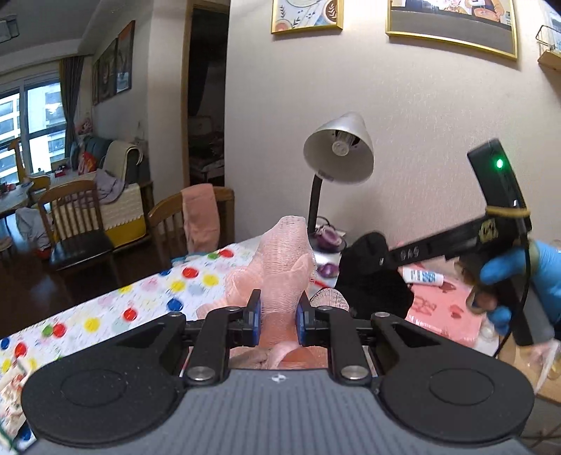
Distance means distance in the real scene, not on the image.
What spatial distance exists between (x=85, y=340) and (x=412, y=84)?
1.017 m

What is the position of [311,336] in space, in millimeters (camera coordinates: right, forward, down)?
(13, 96, 40)

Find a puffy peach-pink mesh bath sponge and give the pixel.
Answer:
(284, 265)

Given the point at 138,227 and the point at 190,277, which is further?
the point at 138,227

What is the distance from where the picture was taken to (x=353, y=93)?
0.703 metres

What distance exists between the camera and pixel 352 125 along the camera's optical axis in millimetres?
454

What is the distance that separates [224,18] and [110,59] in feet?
4.694

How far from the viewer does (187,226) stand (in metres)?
1.138

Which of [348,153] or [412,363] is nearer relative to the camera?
[412,363]

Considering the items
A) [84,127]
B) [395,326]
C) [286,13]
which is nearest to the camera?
[395,326]

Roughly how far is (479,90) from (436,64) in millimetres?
135

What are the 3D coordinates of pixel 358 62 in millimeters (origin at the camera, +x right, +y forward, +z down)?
(244, 648, -519)

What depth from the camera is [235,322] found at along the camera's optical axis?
9.7 cm

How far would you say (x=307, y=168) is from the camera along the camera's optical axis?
92.1 cm

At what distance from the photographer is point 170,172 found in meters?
2.046

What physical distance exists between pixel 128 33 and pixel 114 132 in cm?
116.6

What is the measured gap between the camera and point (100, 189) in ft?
4.996

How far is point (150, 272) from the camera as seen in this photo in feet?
5.819
